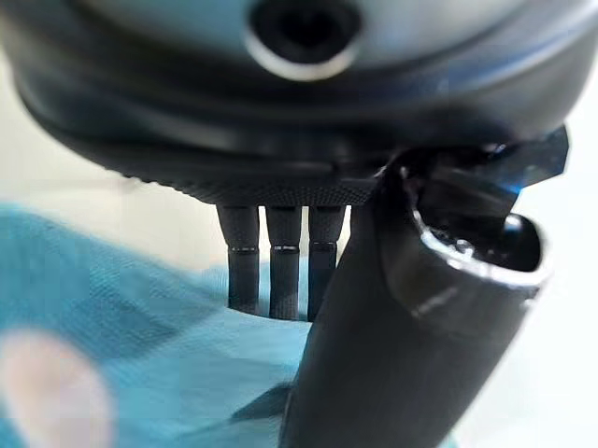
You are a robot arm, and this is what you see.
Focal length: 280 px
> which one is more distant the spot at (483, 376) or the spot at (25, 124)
spot at (25, 124)
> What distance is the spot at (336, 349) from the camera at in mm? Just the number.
76
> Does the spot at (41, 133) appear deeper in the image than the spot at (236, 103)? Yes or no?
Yes
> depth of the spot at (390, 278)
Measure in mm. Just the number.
62
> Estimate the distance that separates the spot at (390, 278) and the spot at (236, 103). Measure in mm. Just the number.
46
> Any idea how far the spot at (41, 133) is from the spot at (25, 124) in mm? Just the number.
17
